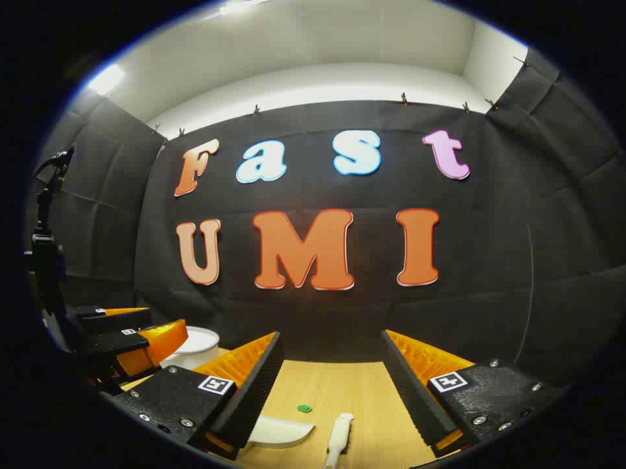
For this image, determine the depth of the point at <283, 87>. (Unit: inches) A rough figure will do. roughly 33 in
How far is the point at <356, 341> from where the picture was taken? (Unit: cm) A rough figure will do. roughly 53 cm
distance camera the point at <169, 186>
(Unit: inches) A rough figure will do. roughly 29 in
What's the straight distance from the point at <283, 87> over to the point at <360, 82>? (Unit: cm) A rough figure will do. roughly 40 cm
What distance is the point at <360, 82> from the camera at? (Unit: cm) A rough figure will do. roughly 76 cm
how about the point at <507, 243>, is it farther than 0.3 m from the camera yes
